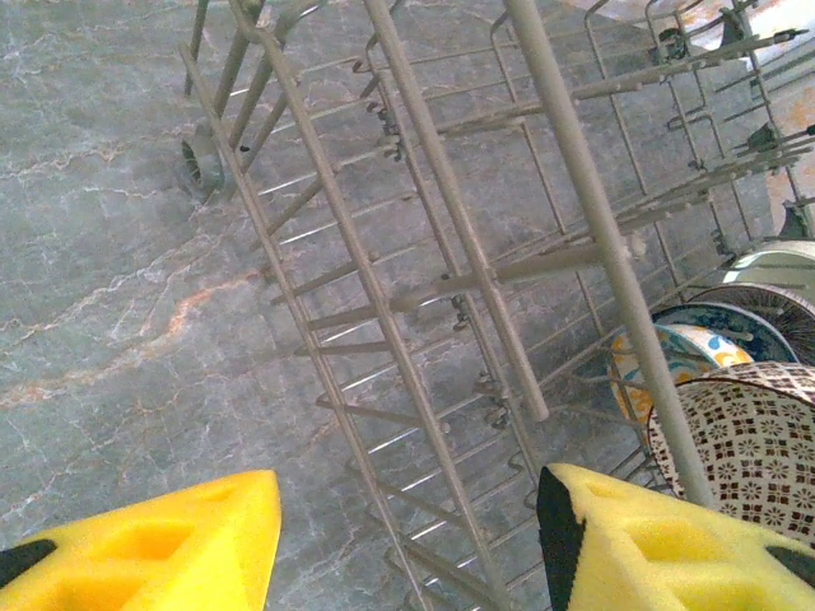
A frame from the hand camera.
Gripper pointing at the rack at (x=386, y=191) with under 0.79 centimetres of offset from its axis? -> no
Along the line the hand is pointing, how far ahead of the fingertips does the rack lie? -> roughly 28.1 centimetres
